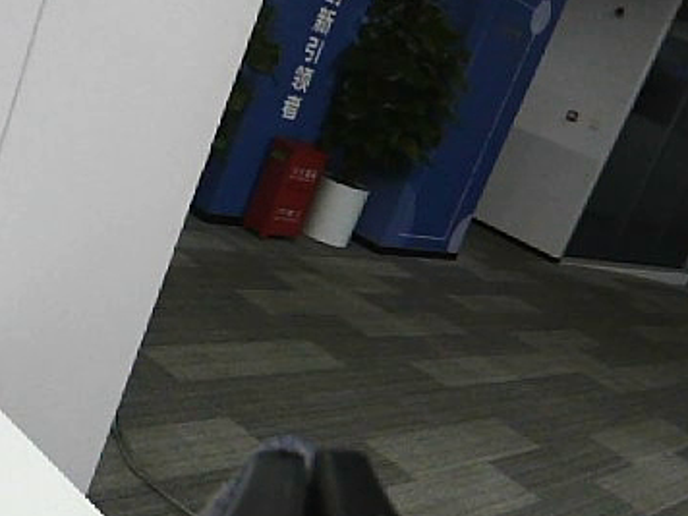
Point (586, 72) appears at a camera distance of 722 centimetres.
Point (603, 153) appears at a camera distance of 711 centimetres.
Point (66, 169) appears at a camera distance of 129 centimetres.
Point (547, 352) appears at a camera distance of 523 centimetres.
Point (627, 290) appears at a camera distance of 758 centimetres.
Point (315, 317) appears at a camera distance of 441 centimetres.
